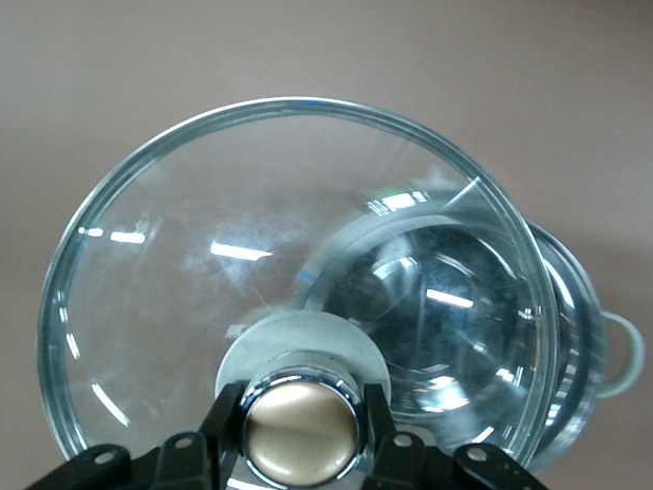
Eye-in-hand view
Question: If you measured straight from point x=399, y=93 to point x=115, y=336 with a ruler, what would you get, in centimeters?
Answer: 32.5

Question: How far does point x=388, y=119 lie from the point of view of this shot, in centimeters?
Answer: 18.9

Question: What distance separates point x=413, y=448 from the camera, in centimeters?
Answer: 11.1

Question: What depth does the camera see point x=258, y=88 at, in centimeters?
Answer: 40.2

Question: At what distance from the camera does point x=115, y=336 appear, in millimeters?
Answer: 204

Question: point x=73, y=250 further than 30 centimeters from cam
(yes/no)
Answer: no

